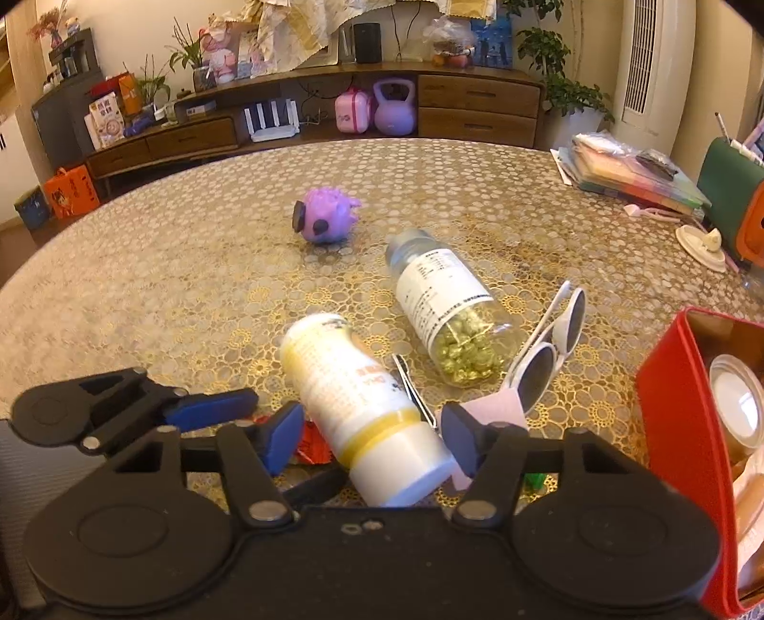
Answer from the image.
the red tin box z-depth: 0.144 m
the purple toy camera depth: 0.282 m
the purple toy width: 0.055 m
